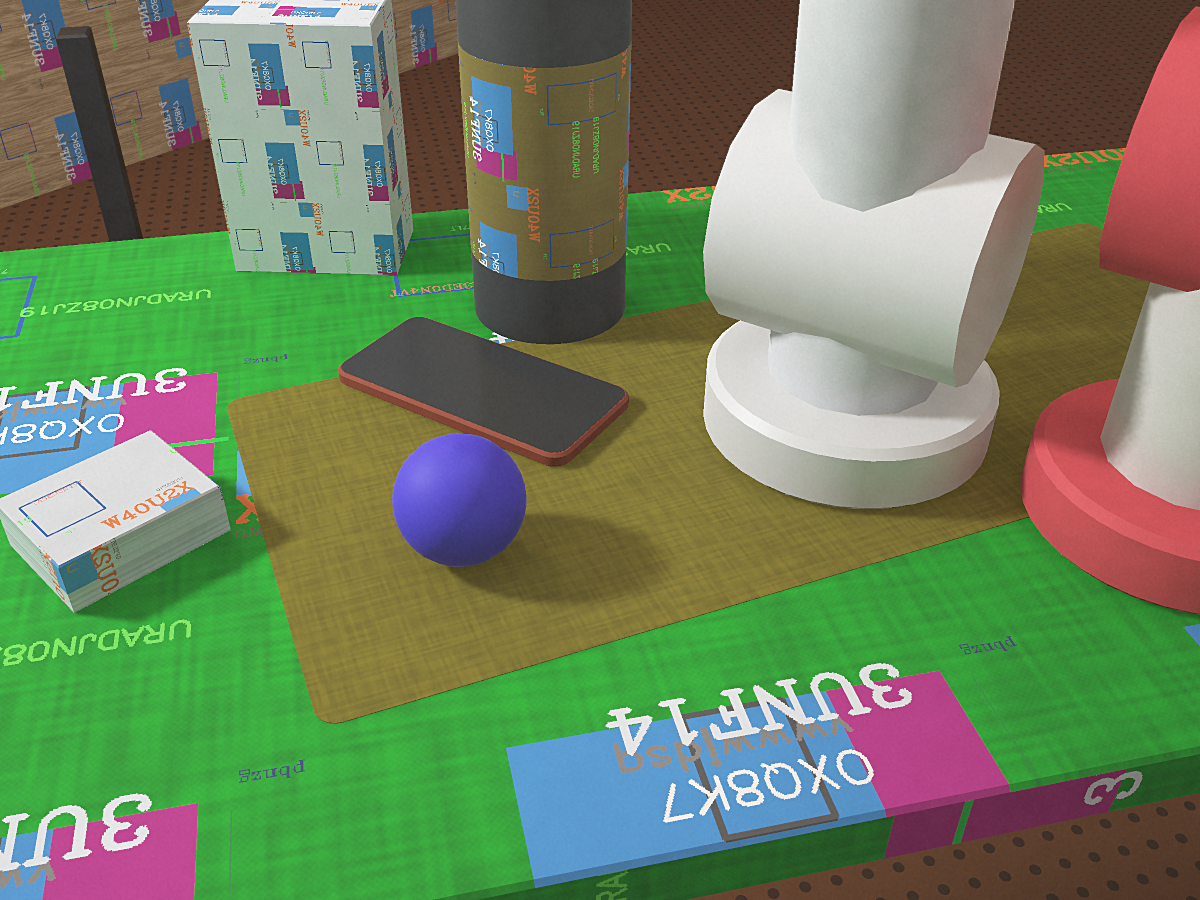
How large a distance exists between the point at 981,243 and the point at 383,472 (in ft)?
0.944

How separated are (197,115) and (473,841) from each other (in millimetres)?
3200

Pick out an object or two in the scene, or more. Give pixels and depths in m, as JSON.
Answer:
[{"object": "box", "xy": [306, 133], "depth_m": 0.671}]

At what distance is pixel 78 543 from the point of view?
0.486 meters

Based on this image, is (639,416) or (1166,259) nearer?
(1166,259)

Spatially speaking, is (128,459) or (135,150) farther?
(135,150)

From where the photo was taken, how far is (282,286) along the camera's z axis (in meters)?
0.712

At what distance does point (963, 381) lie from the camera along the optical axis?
52.6 centimetres

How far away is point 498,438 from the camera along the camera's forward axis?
579 millimetres

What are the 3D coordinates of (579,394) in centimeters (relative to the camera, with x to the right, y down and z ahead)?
(-1.0, -2.8, 60.7)

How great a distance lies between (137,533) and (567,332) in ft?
0.849

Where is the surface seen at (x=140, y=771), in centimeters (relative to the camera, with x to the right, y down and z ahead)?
(-16.5, 11.6, 42.7)

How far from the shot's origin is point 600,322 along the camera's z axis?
26.21 inches

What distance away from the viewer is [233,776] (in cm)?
42.6

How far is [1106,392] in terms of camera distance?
0.564m

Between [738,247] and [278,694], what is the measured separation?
0.266 metres

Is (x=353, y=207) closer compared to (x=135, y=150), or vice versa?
(x=353, y=207)

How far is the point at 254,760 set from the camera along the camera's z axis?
0.432 m
